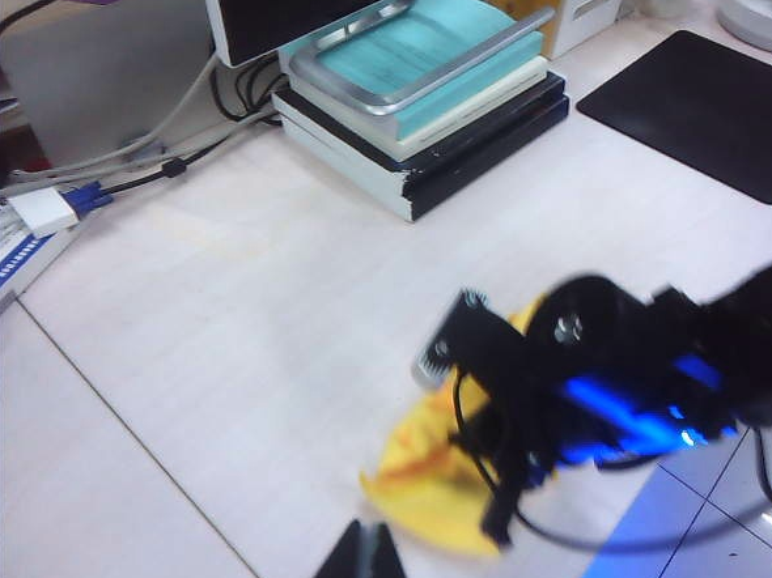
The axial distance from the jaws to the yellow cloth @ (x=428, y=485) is twenty-four centimetres.
